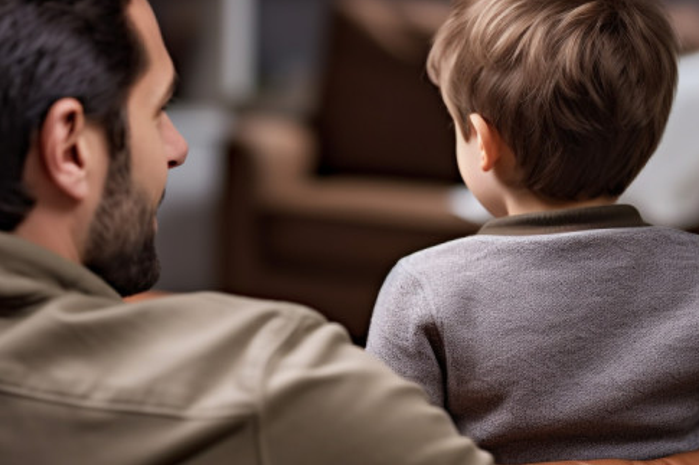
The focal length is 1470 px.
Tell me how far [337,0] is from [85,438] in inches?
136

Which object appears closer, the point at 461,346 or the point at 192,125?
the point at 461,346

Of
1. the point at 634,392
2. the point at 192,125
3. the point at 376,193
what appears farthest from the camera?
the point at 192,125

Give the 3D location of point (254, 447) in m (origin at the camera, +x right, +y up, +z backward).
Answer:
(-0.05, -0.11, -0.78)

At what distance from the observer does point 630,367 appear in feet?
3.65

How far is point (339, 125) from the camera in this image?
4.09 metres

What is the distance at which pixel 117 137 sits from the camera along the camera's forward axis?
875 mm

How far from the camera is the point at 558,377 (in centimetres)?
112

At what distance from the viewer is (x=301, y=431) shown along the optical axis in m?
0.78

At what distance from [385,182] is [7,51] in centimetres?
324

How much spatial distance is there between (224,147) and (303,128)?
25cm

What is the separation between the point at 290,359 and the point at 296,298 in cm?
310

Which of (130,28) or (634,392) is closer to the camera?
(130,28)

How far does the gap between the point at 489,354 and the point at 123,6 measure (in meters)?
0.41

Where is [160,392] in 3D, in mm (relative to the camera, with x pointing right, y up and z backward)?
(-102, -86, -787)

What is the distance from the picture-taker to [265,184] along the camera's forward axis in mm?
3925

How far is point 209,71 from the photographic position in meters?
4.94

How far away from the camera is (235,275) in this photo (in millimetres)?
4033

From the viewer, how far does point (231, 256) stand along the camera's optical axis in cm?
404

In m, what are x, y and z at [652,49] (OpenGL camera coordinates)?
(0.24, 0.15, -1.18)

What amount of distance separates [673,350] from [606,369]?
0.05 m

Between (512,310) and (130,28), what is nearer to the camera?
(130,28)

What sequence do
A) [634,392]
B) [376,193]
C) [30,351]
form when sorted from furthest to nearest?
1. [376,193]
2. [634,392]
3. [30,351]
